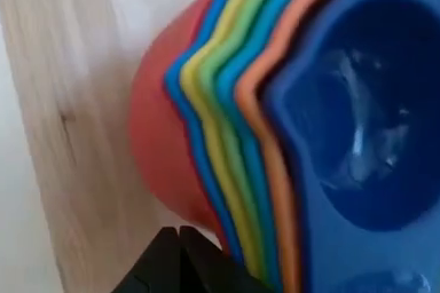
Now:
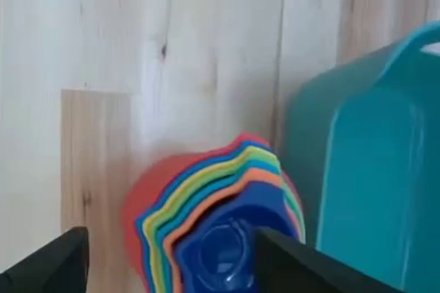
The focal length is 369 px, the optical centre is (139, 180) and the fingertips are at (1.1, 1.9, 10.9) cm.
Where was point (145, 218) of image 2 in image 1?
[184, 65]
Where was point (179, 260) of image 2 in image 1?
[278, 115]
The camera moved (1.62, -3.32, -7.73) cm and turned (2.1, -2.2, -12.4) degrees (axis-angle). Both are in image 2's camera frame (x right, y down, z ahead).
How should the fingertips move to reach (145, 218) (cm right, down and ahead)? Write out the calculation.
In image 1: (184, 65)
Lens distortion: small
With the camera's turn undone = (184, 65) rotated by (-2.1, 2.2, 12.4) degrees = (220, 93)
Disparity in y = 93 - 218 = -125 px
Pixels from centre = 93 - 180 = -87 px
Depth = (focal length × move down - pixels from centre × move ahead) / disparity = (369 × (-3.32) - (-87) × (-7.73)) / (-125) = (-1225.08 - 672.51) / (-125) = -1897.59 / (-125) = 15.2 cm
Right of the camera = (x - centre x) × depth / focal length = (145 - 139) × 15.2 / 369 = 0.2 cm
Down from the camera = (y - centre y) × depth / focal length = (218 - 180) × 15.2 / 369 = 1.6 cm
From the fingertips = (right, down, depth) - fingertips = (0.2, 1.6, 15.2) - (1.1, 1.9, 10.9) = (-0.9, -0.3, 4.3) cm
Is that point where the fingertips would close? no
